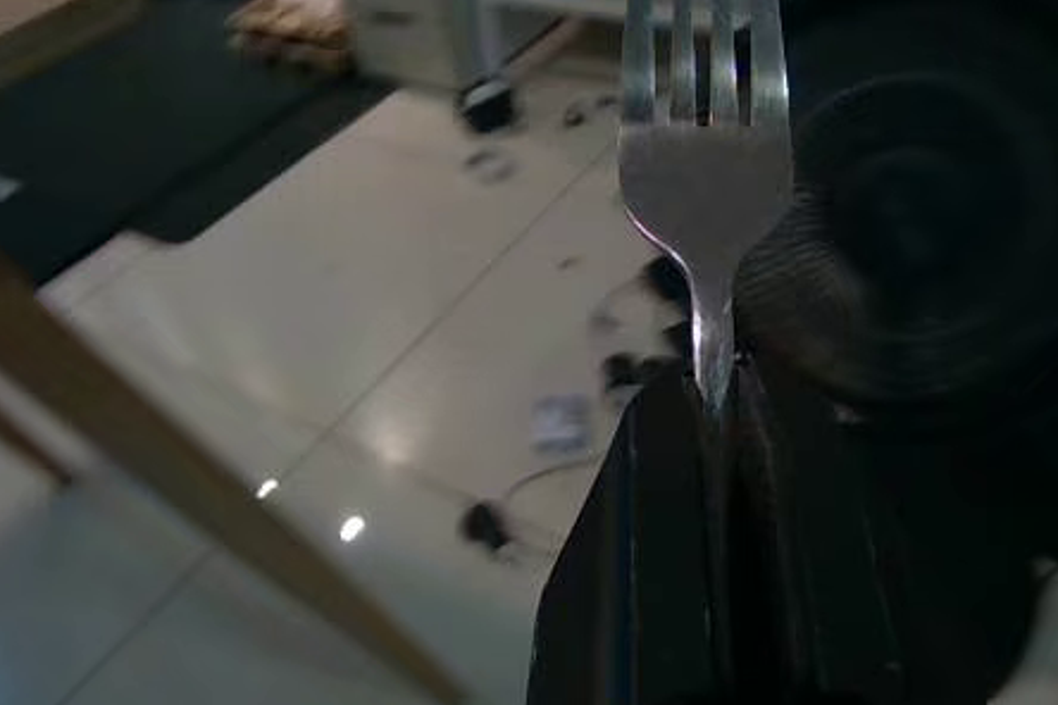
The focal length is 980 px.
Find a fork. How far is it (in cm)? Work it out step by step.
Pixel: (704, 160)
Endpoints: (617, 157), (788, 146)
Apparent size = sqrt((788 - 617)^2 + (157 - 146)^2) = 171 px
Physical size: about 2.3 cm
Depth = focal length * physical size / apparent size = 980 * 2.3 / 171 = 13.2 cm
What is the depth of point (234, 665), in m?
0.923
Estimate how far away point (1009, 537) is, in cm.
93.9
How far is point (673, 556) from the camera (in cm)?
7.5
